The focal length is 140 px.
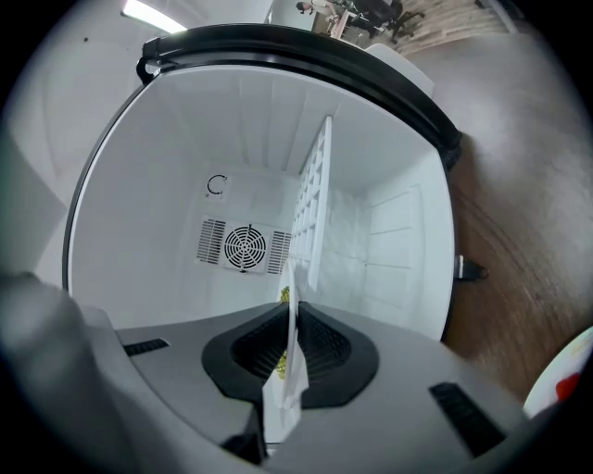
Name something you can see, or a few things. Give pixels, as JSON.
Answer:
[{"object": "plate", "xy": [288, 373]}, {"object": "wire shelf", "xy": [313, 199]}]

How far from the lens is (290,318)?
10.0 centimetres

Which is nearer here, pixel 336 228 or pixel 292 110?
pixel 292 110

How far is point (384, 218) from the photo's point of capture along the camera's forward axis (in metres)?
0.246

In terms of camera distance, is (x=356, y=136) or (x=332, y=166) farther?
(x=332, y=166)

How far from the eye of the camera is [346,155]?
0.692ft

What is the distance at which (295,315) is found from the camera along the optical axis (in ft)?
0.332

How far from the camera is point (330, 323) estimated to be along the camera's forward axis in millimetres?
76

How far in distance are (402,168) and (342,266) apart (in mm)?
230

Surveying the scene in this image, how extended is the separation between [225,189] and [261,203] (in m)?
0.085

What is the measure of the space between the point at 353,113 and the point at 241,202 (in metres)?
0.247

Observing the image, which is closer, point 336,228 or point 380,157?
point 380,157

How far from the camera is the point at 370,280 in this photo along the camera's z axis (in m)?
0.259

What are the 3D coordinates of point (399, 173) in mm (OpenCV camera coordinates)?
(188, -115, 209)

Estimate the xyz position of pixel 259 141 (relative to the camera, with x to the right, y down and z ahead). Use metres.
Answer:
(-0.061, -0.160, 0.204)

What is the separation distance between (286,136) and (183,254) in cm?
28.9

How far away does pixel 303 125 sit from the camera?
0.166 metres

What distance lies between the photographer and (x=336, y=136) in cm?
17.5
